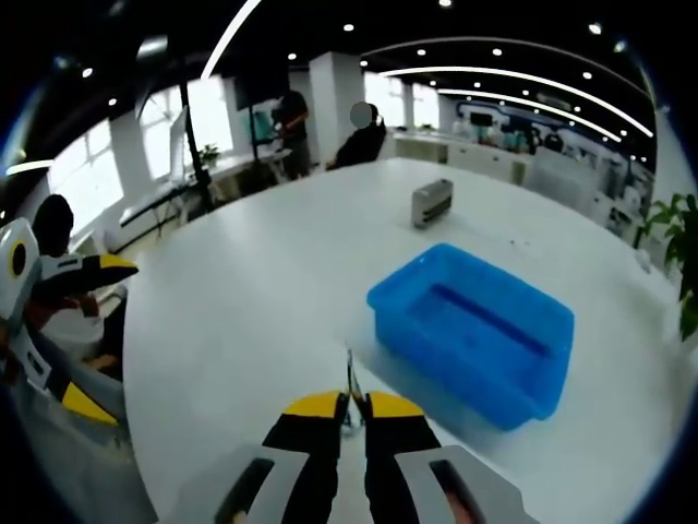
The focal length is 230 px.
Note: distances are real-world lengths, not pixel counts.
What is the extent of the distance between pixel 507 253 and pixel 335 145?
3715 millimetres

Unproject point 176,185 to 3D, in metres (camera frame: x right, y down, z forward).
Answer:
(-0.538, -0.281, 0.512)

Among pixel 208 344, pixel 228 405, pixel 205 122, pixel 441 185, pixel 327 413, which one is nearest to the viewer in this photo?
pixel 327 413

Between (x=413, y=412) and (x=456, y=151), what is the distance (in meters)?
2.682

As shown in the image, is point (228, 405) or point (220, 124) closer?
point (228, 405)

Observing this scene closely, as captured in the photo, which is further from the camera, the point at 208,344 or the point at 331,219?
the point at 331,219

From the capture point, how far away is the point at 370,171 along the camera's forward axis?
0.744 m

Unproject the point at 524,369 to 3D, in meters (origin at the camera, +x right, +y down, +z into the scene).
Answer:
(0.162, 0.087, 0.161)

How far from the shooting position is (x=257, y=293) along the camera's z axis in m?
0.275

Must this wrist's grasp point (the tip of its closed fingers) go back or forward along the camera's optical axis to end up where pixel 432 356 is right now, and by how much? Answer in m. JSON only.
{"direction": "forward", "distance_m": 0.031}

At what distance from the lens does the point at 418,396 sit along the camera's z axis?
162 millimetres

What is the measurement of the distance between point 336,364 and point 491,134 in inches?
206.62

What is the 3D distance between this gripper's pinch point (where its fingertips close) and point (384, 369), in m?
0.068

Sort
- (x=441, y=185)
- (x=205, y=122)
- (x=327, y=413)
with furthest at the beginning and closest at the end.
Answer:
(x=205, y=122)
(x=441, y=185)
(x=327, y=413)

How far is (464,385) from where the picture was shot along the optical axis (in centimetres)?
14.1

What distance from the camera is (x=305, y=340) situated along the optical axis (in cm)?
21.6

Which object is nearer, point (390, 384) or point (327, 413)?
point (327, 413)

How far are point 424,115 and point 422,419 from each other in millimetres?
6270

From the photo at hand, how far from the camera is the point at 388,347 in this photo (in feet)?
0.656

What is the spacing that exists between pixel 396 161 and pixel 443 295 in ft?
2.802

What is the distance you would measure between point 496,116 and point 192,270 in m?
5.841

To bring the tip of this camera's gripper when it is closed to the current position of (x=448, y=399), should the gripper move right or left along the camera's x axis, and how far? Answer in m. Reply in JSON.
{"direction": "right", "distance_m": 0.074}

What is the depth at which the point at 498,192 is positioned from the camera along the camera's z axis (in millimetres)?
574

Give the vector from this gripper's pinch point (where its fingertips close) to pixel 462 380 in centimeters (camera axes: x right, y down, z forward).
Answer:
(7.5, 1.2, 1.4)

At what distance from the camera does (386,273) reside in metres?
0.291

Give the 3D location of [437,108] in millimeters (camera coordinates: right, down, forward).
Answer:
(2143, -4222, 4362)

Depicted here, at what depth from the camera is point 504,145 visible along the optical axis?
343.8cm
